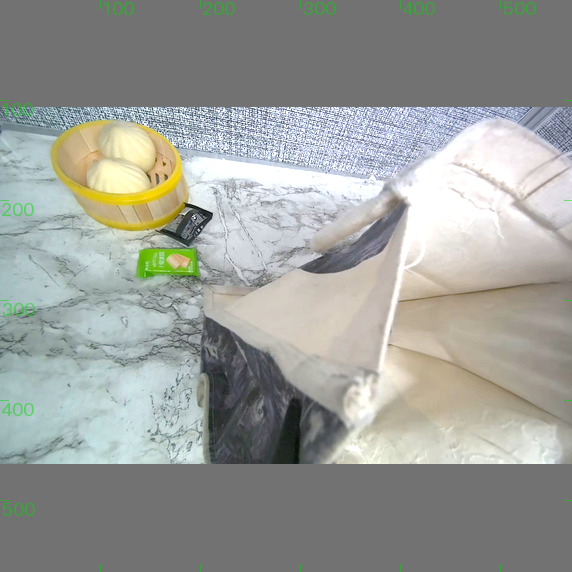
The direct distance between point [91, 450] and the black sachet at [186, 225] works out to 29.2 cm.
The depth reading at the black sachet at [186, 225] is 35.6 cm.
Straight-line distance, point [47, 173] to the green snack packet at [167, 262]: 24.4 cm.
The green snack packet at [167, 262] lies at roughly 32.9 cm from the camera.
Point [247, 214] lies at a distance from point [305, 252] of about 13.5 cm.
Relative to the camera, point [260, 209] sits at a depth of 43.5 cm.
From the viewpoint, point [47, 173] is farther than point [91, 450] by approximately 12.3 cm.
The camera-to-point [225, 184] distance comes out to 44.2 cm.
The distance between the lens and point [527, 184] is 11.2 cm.
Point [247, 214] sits 42.2 cm from the camera.
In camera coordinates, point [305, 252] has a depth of 41.6 cm.
